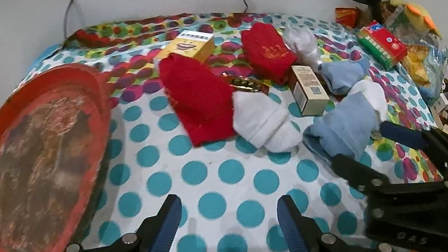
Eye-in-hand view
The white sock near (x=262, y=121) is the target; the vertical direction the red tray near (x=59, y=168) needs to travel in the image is up.
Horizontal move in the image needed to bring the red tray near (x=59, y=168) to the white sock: right.
